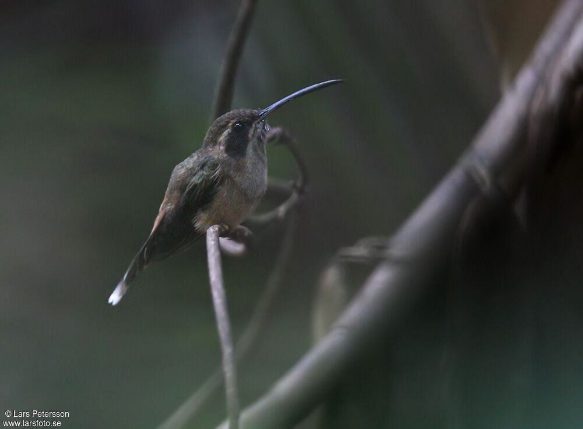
Query: I'm curious how wide the hummingbird is. In millimetres, please. A rough figure will do.
Result: 30 mm
Query: Tell me the distance between the camera and the hummingbird. In millimetres, please. A rough figure will do.
Result: 312 mm
